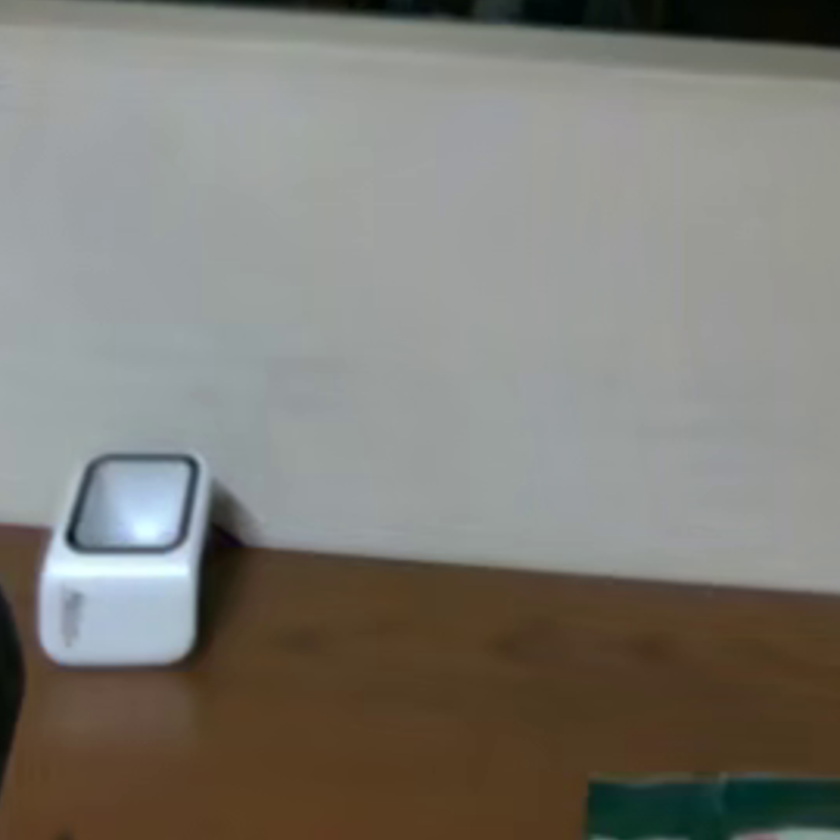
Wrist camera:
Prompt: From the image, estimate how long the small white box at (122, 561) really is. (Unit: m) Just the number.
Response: 0.130

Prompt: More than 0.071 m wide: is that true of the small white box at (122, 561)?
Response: yes

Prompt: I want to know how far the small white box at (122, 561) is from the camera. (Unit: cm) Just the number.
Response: 59.2

